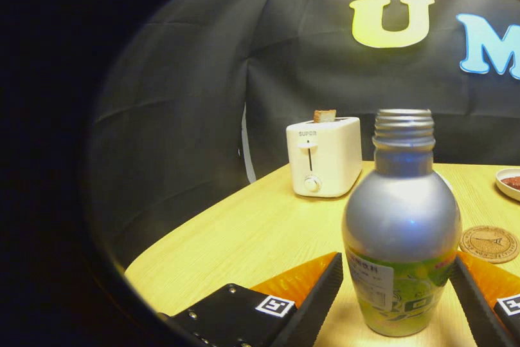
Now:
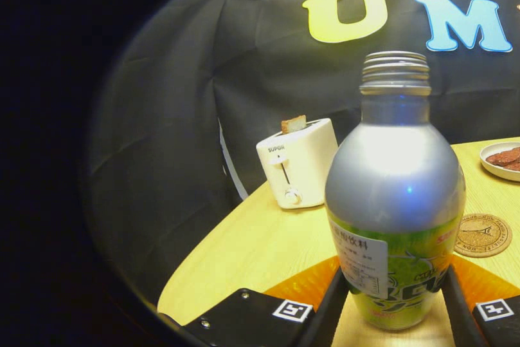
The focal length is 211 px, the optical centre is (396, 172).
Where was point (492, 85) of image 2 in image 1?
[515, 112]
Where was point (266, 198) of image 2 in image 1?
[281, 182]
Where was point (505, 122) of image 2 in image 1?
out of view
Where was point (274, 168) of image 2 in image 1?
[299, 152]
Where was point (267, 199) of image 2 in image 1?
[282, 182]
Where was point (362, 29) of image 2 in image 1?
[402, 39]
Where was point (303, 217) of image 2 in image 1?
[318, 207]
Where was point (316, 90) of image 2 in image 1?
[348, 90]
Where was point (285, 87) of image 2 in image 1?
[319, 81]
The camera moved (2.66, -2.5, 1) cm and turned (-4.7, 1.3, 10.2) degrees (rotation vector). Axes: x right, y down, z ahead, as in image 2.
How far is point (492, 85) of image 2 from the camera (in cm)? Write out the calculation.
Match in image 1: (515, 112)
Lens distortion: too large to triangulate
Estimated depth ~ 61.9 cm
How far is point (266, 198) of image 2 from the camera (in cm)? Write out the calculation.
Match in image 1: (281, 182)
Lens distortion: too large to triangulate
Estimated depth ~ 40.0 cm
